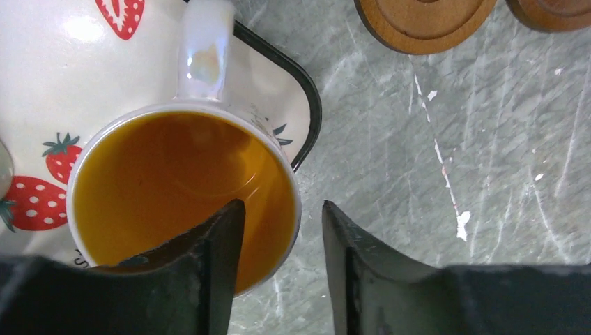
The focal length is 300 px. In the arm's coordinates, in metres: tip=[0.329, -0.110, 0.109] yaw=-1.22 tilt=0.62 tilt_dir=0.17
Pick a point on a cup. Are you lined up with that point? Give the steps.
Cup: at (187, 155)
Spot straight below the gripper: (282, 204)
Gap right in the image ≈ -0.056 m
Gap up in the image ≈ 0.014 m
Image right, in the arm's axes = (cos(yaw), sin(yaw)) = (cos(-1.22), sin(-1.22)) = (0.344, -0.939)
Image up, in the arm's axes = (-sin(yaw), cos(yaw)) = (0.939, 0.344)
Move = gap right · image right + gap up · image up = -0.056 · (0.344, -0.939) + 0.014 · (0.939, 0.344) = (-0.006, 0.057) m
New position = tip + move = (0.329, -0.110) + (-0.006, 0.057) = (0.323, -0.053) m
Length of the move = √((-0.006)² + 0.057²) = 0.057 m
Lined up (within 0.02 m)? 0.057 ≥ 0.02, so no
